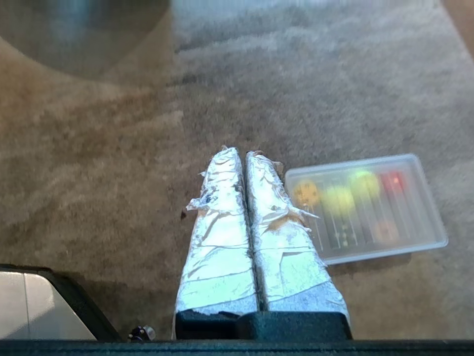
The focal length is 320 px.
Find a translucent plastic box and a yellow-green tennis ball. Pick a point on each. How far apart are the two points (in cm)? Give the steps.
Translucent plastic box: at (368, 196), depth ≈ 62.5 cm
Yellow-green tennis ball: at (337, 196), depth ≈ 62.6 cm
Gap across the image ≈ 6.1 cm
Depth gap = 62.6 − 62.5 = 0.1 cm
Distance = √(gap across the image² + depth gap²) = √(6.1² + 0.1²) = 6.1 cm
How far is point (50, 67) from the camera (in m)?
0.778
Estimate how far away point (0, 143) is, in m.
0.716
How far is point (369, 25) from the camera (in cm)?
82.2
